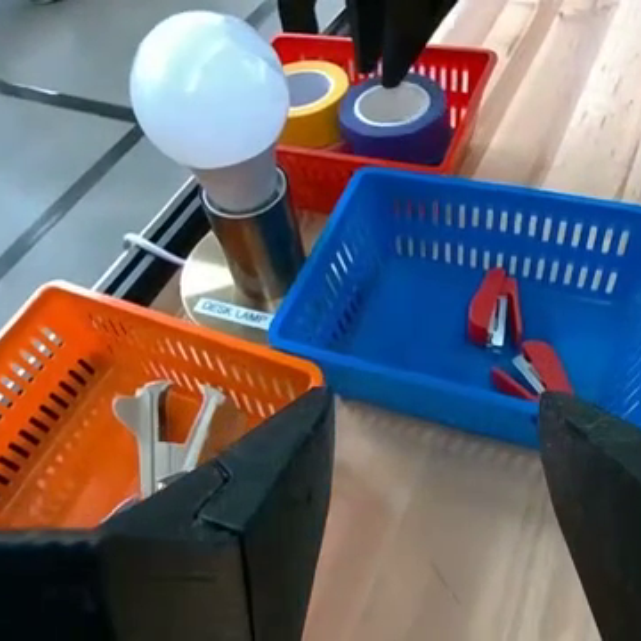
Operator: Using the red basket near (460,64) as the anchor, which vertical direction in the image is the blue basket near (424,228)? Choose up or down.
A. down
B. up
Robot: A
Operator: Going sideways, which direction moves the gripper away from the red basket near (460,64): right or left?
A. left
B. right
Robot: A
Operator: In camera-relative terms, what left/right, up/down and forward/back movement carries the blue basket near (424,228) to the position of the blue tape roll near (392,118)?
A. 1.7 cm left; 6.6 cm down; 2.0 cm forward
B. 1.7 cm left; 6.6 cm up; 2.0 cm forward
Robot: B
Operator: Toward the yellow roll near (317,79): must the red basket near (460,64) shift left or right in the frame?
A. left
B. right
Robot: A
